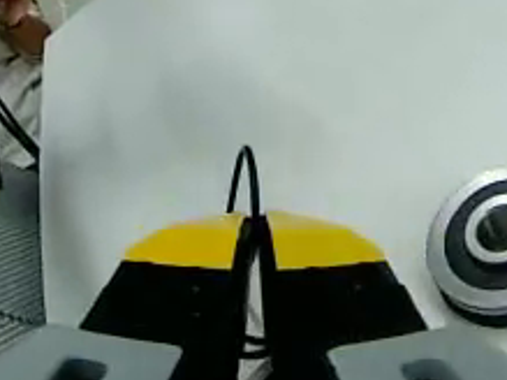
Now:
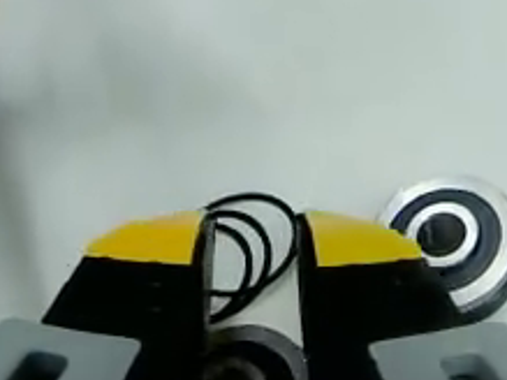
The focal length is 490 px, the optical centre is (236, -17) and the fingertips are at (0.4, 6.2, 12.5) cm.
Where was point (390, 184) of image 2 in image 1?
[448, 179]
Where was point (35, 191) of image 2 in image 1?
[100, 237]
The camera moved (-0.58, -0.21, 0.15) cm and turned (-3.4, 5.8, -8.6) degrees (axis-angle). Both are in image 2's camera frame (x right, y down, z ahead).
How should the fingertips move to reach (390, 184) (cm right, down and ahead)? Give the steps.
Match in image 1: (448, 179)
Lens distortion: too large to triangulate
Depth ~ 14.7 cm
Right of the camera ~ 5.1 cm
Down from the camera ~ 6.6 cm
Offset = (right, down, depth) - fingertips = (5.1, 6.6, 14.7) - (0.4, 6.2, 12.5) = (4.7, 0.4, 2.2) cm
Between the fingers? no
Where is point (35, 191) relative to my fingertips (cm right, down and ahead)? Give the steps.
Match in image 1: (100, 237)
Lens distortion: too large to triangulate
Depth ~ 21.2 cm
Right of the camera ~ -9.9 cm
Down from the camera ~ 10.2 cm
Offset = (right, down, depth) - fingertips = (-9.9, 10.2, 21.2) - (0.4, 6.2, 12.5) = (-10.3, 4.0, 8.7) cm
Between the fingers? no
